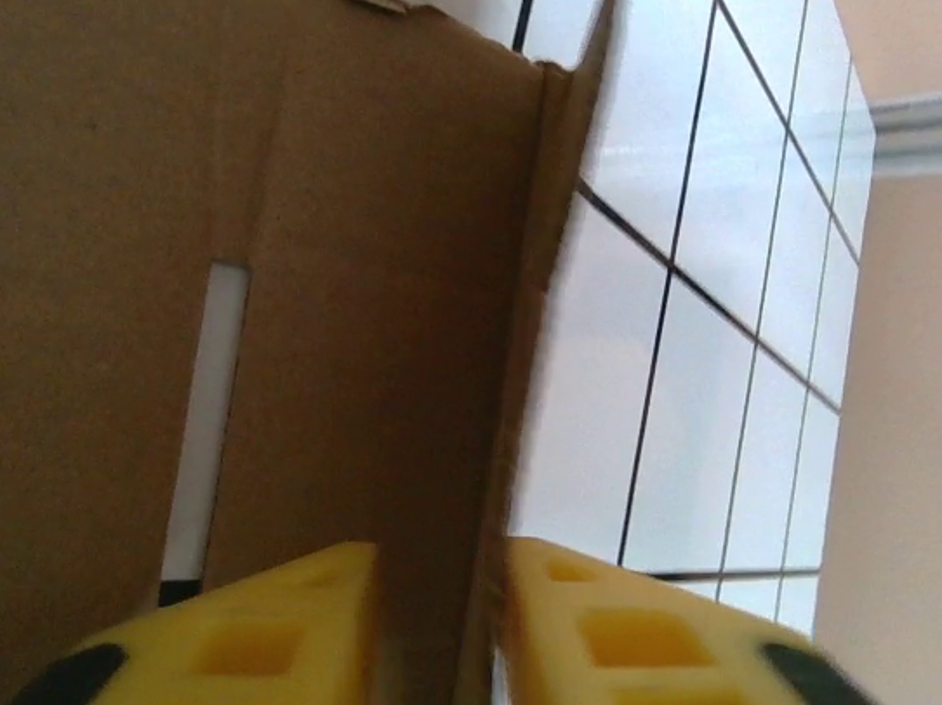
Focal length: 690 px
**Question:** Lining up with the plain brown cardboard paper box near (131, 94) — what's the left/right and up/down move for the gripper in m? Use signs: + is right and up.
**Answer:** -0.041, 0.059

**Question:** At what distance from the camera does the plain brown cardboard paper box appear in m?
**Answer:** 0.089

